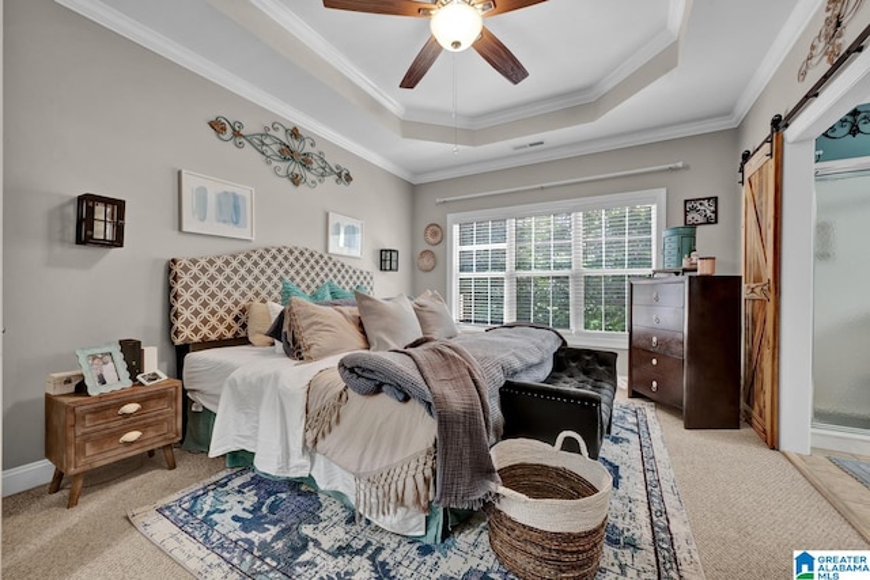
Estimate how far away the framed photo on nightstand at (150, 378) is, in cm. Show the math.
Endpoints: (137, 381), (165, 374)
Actual size: about 16.8 cm
Apparent size = sqrt((165 - 137)^2 + (381 - 374)^2) = 29 px
Focal length: about 370 px
Depth = focal length * actual size / apparent size = 370 * 16.8 / 29 = 214.3 cm
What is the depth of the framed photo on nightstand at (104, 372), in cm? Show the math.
Endpoints: (98, 346), (111, 392)
Actual size: about 25.8 cm
Apparent size = sqrt((111 - 98)^2 + (392 - 346)^2) = 48 px
Depth = focal length * actual size / apparent size = 370 * 25.8 / 48 = 198.9 cm
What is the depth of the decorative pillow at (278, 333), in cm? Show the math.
Endpoints: (274, 303), (280, 354)
Actual size: about 34.5 cm
Apparent size = sqrt((280 - 274)^2 + (354 - 303)^2) = 51 px
Depth = focal length * actual size / apparent size = 370 * 34.5 / 51 = 250.3 cm
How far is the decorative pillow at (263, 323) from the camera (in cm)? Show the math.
Endpoints: (266, 302), (266, 347)
Actual size: about 34.0 cm
Apparent size = 347 - 302 = 45 px
Depth = focal length * actual size / apparent size = 370 * 34.0 / 45 = 279.6 cm
